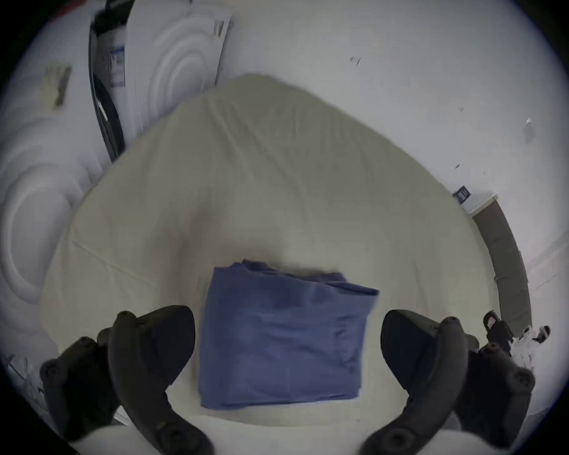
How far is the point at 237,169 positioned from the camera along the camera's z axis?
30.1cm

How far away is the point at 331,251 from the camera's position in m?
0.285

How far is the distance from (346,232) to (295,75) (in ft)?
2.761

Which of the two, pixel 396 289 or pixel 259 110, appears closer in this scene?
pixel 396 289

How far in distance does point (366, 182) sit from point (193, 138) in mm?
428

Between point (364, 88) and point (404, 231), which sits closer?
point (404, 231)

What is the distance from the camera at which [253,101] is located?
455 mm

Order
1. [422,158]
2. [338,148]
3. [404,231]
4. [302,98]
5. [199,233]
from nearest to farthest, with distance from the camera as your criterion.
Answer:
[199,233] < [404,231] < [338,148] < [302,98] < [422,158]

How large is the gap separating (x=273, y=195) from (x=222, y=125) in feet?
0.730

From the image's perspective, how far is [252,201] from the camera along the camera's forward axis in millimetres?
279

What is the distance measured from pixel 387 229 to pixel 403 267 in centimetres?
9.6

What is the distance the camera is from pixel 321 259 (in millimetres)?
272

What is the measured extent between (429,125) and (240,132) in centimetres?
104.6

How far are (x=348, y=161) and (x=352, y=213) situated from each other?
0.187 m

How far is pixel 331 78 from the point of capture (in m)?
0.649

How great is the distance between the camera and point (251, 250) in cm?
24.0

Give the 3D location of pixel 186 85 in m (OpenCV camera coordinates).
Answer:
(-0.360, -0.511, 0.444)

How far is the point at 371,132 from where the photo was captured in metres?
0.735

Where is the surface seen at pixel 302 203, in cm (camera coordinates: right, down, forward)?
(3.3, -4.3, 31.3)

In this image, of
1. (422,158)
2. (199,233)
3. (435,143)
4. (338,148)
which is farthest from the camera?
(422,158)

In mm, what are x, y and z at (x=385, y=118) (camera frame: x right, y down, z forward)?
(546, -594, 747)

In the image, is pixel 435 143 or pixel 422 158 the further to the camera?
pixel 422 158

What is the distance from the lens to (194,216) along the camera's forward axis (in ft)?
0.762
